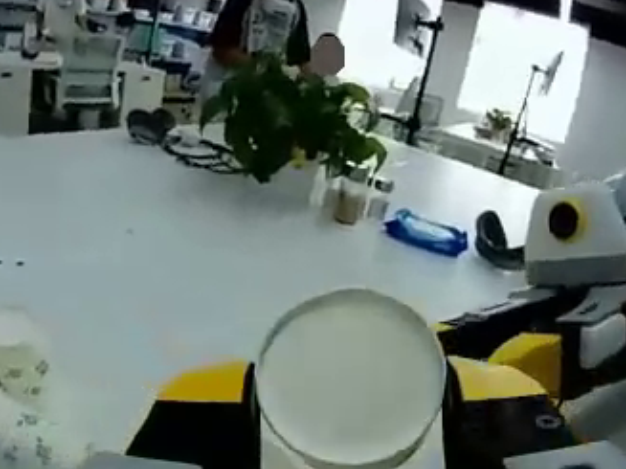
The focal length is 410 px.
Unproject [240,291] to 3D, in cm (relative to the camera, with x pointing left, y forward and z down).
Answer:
(9.9, 54.5, 8.0)

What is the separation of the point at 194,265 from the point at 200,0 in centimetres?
561.9

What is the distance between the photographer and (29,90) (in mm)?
2109

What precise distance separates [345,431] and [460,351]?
6.25 inches

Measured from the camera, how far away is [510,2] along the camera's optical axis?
456.3cm

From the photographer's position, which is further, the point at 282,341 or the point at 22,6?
the point at 22,6

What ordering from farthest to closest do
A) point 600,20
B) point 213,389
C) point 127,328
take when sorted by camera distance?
point 600,20 > point 127,328 > point 213,389

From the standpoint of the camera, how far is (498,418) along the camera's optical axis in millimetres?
73

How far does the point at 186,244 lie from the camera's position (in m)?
0.62

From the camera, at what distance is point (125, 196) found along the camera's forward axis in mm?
715

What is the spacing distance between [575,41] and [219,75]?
5225 millimetres

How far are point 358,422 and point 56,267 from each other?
0.52m

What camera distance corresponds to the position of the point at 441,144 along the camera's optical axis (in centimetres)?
362.0

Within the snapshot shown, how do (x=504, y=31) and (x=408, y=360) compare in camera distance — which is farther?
(x=504, y=31)

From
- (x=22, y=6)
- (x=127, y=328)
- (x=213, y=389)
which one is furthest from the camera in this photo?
(x=22, y=6)

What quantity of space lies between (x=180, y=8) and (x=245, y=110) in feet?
16.77

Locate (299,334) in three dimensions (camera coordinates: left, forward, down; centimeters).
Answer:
(0.4, 11.1, 2.8)

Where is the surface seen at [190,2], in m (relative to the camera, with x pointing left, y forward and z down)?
(1.785, 4.787, -3.139)

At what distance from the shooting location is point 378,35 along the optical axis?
17.712 feet

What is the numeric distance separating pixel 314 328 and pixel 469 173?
68.89 inches

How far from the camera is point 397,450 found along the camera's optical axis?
0.09m

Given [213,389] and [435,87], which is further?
[435,87]

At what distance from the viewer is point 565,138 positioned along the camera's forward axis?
4.61m
